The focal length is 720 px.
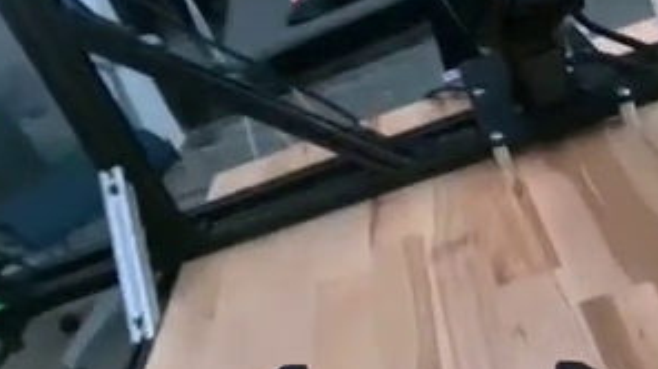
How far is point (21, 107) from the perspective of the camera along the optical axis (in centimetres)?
242.8

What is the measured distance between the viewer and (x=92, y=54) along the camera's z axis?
0.60 meters

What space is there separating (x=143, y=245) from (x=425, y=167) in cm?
25.2

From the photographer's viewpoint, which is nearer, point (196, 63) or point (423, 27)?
point (196, 63)

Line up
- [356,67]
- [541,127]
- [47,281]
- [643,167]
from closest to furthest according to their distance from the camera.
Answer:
1. [643,167]
2. [541,127]
3. [47,281]
4. [356,67]

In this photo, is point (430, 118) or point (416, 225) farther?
point (430, 118)

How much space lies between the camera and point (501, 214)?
1.751 feet

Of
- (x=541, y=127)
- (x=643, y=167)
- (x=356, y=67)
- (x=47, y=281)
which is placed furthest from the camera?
(x=356, y=67)

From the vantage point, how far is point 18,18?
578 millimetres

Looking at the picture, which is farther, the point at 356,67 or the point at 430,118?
the point at 356,67

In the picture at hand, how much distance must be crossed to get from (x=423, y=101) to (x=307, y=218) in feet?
0.73

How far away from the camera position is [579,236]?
0.47 m

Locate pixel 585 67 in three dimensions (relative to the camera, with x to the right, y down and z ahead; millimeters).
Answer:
(224, -100, 624)

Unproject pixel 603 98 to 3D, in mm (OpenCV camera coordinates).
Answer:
(224, -69, 580)

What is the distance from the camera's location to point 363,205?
2.078 feet

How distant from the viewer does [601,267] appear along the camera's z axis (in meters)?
0.43

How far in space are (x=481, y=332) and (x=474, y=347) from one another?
0.01m

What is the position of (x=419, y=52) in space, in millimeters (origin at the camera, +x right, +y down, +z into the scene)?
(129, -184, 1033)

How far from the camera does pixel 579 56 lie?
25.10 inches

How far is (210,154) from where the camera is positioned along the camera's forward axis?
3.33 m

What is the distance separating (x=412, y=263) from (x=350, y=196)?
0.13 metres

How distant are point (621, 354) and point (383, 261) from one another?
0.700ft

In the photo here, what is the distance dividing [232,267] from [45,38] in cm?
23.3
